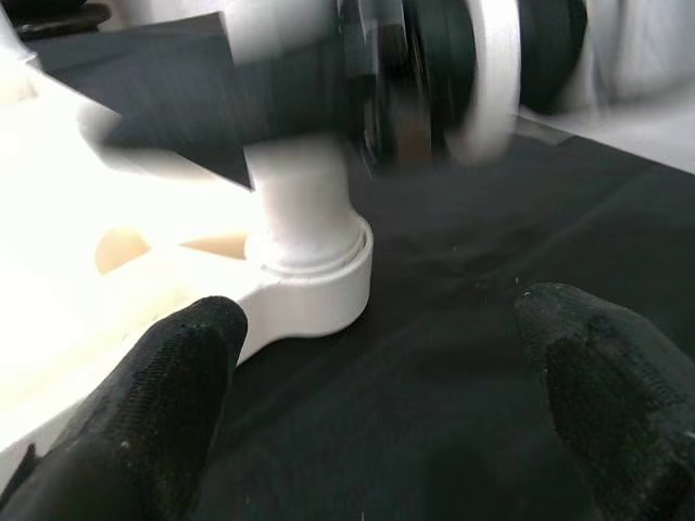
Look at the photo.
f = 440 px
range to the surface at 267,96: 10.6 cm
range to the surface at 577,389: 7.7 cm
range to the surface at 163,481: 6.4 cm
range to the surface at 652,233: 29.9 cm
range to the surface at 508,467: 18.2 cm
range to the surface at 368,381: 21.6 cm
